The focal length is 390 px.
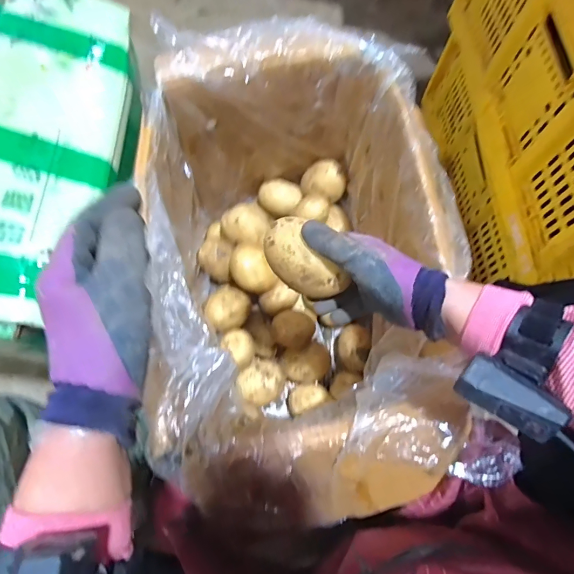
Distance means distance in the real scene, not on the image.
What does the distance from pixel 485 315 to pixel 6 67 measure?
1.839 ft

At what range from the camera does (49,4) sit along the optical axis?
19.13 inches

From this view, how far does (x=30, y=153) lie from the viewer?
1.376ft

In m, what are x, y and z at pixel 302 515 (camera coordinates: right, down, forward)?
(0.016, 0.230, 0.391)

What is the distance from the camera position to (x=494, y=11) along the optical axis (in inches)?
24.73

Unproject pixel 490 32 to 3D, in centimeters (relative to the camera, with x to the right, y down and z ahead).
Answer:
(33.6, -42.2, 64.2)

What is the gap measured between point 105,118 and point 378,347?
44.7 cm

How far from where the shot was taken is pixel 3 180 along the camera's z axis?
40.1 cm

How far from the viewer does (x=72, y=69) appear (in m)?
0.466

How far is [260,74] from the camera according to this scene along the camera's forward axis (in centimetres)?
52.4

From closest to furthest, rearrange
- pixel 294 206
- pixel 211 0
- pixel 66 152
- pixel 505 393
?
pixel 505 393, pixel 66 152, pixel 294 206, pixel 211 0

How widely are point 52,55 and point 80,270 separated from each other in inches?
14.89

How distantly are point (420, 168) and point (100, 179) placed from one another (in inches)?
14.85

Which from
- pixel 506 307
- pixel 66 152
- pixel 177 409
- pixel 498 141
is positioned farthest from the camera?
pixel 498 141

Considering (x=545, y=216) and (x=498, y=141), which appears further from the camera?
(x=498, y=141)

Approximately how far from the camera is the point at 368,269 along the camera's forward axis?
1.117 feet

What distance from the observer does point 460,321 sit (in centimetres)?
31.6

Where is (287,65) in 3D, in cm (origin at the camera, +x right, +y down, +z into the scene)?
(0.0, -30.0, 52.4)

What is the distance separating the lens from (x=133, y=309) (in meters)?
0.231

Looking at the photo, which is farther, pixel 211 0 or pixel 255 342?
pixel 211 0

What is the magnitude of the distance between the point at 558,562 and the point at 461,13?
827 mm

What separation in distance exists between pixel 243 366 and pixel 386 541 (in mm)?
324

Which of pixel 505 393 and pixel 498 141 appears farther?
pixel 498 141
